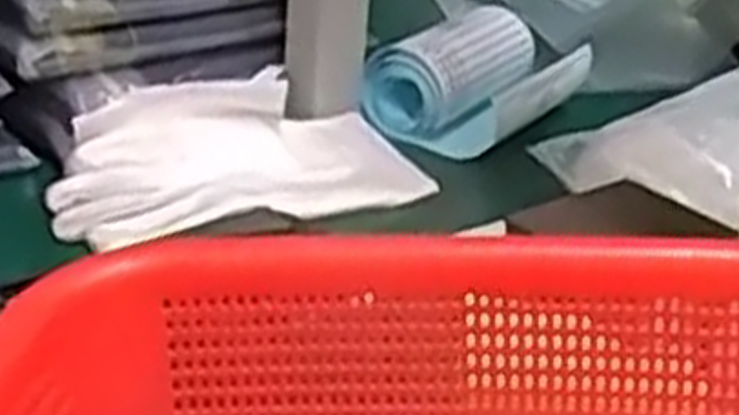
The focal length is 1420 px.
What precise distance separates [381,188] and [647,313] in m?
0.248

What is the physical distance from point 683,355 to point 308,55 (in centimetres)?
32.2

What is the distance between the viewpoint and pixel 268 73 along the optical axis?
0.732 m

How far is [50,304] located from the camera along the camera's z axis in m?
0.468

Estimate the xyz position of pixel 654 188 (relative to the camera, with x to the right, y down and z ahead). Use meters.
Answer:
(0.133, -0.009, 0.654)

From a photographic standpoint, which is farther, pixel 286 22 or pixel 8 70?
pixel 286 22

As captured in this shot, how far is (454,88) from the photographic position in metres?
0.750

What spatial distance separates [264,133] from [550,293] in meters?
0.286

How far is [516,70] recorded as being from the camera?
77.8 centimetres

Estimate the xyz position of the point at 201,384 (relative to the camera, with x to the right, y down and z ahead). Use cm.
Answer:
(-5.8, 6.2, 49.5)

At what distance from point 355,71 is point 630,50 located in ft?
0.681

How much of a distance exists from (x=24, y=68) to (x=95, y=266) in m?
0.209

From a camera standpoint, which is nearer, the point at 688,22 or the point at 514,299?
the point at 514,299

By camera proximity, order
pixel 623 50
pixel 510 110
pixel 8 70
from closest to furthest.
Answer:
pixel 8 70 → pixel 510 110 → pixel 623 50

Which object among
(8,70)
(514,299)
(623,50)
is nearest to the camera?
(514,299)

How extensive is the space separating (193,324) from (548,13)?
48.4 cm

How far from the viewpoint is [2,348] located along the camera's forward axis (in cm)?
43.9

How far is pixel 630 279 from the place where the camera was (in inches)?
18.16

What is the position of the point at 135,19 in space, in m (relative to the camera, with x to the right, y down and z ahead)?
(-0.111, -0.090, 0.687)

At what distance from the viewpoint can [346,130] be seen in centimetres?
74.2

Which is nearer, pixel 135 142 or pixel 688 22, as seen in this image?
pixel 135 142

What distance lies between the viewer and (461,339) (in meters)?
0.480

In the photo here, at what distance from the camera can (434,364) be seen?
0.485 meters
